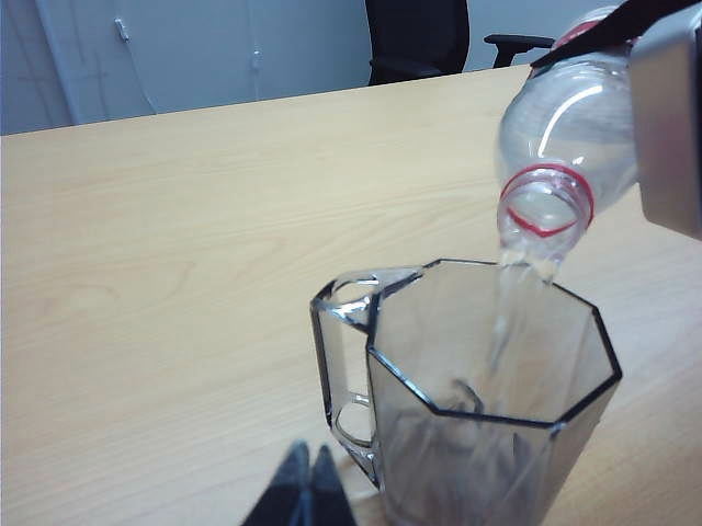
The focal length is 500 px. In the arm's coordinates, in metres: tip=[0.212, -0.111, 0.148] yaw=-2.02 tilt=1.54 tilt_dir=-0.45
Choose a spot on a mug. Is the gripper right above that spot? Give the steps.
Mug: at (450, 460)
Going straight down, the gripper lands: below the image
Error right in the image ≈ 0.035 m
Error up in the image ≈ 0.039 m
Image right, in the arm's axes = (cos(yaw), sin(yaw)) = (cos(-2.02), sin(-2.02)) = (-0.434, -0.901)
Image up, in the arm's axes = (-sin(yaw), cos(yaw)) = (0.901, -0.434)
Move = error right * image right + error up * image up = 0.035 * (-0.434, -0.901) + 0.039 * (0.901, -0.434) = (0.020, -0.048) m
Target = tip + move = (0.212, -0.111) + (0.020, -0.048) = (0.232, -0.159) m
Distance to move = sqrt(0.020^2 + (-0.048)^2) = 0.052 m
Lined up (within 0.02 m)? 0.052 >= 0.02, so no
